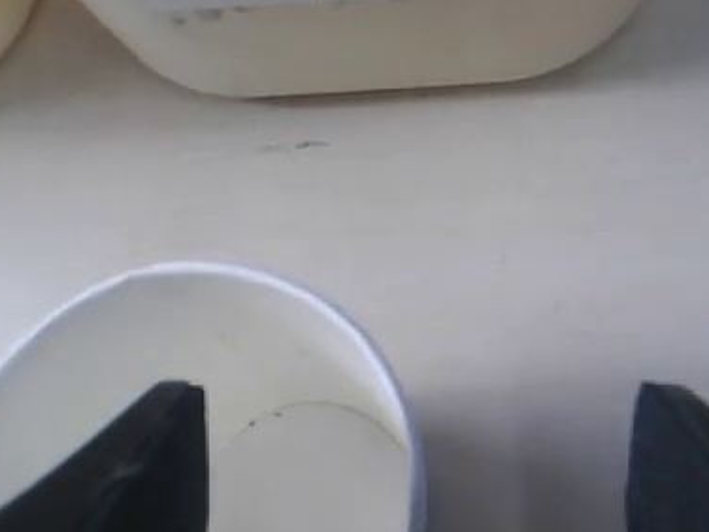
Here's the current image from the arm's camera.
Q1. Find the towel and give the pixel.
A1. No towel in view, so I can't say.

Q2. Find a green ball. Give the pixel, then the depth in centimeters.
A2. This image doesn't seem to have a green ball in it.

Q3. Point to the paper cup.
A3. (306, 514)

